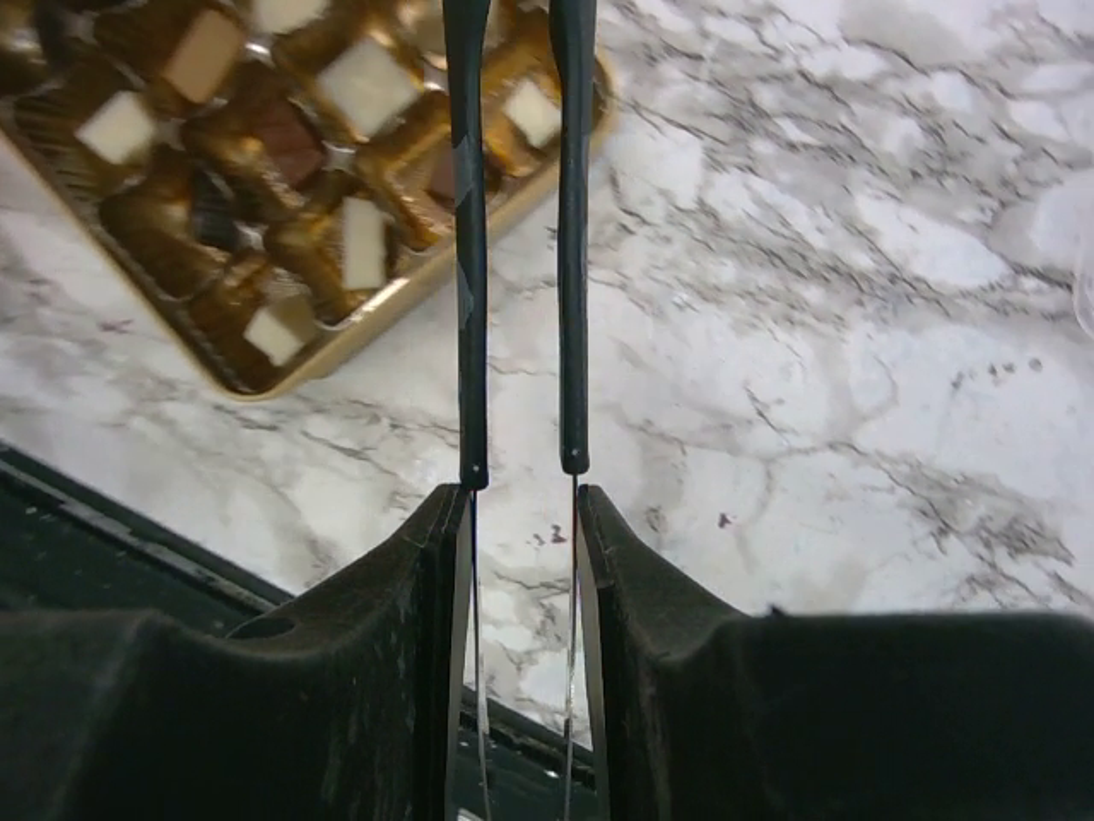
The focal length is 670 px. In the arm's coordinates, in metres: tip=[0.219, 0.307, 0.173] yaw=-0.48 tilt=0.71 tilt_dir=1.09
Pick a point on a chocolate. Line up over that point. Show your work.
Chocolate: pixel (294, 146)
Spot straight below the gripper: (543, 403)
Gap right in the picture ≈ -0.091 m
Gap up in the picture ≈ 0.105 m
Picture right, in the arm's axes = (cos(yaw), sin(yaw)) = (cos(-0.48), sin(-0.48)) = (0.887, -0.462)
Picture up, in the arm's axes = (-sin(yaw), cos(yaw)) = (0.462, 0.887)
Move = gap right × picture right + gap up × picture up = -0.091 × (0.887, -0.462) + 0.105 × (0.462, 0.887) = (-0.032, 0.135) m
Goal = tip + move = (0.219, 0.307) + (-0.032, 0.135) = (0.187, 0.442) m
Length of the move = √((-0.032)² + 0.135²) = 0.139 m
Lined up before the move (within 0.02 m)? 0.139 ≥ 0.02, so no
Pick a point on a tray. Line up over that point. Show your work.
Tray: pixel (211, 163)
Spot straight below the gripper: (543, 403)
Gap right in the picture ≈ -0.124 m
Gap up in the picture ≈ 0.100 m
Picture right, in the arm's axes = (cos(yaw), sin(yaw)) = (cos(-0.48), sin(-0.48)) = (0.887, -0.462)
Picture up, in the arm's axes = (-sin(yaw), cos(yaw)) = (0.462, 0.887)
Move = gap right × picture right + gap up × picture up = -0.124 × (0.887, -0.462) + 0.100 × (0.462, 0.887) = (-0.064, 0.146) m
Goal = tip + move = (0.219, 0.307) + (-0.064, 0.146) = (0.155, 0.453) m
Length of the move = √((-0.064)² + 0.146²) = 0.159 m
Lined up before the move (within 0.02 m)? 0.159 ≥ 0.02, so no
